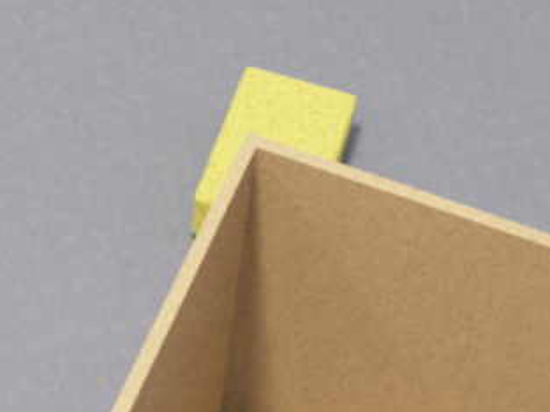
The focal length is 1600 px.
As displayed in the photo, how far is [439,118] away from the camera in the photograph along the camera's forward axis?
0.950 m

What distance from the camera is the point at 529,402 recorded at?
28.11 inches

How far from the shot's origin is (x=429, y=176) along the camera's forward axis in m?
0.923

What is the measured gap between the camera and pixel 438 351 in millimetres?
708

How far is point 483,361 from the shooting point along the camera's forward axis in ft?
2.304

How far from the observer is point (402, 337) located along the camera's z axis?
71.0 cm

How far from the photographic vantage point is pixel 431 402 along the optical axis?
74.2cm
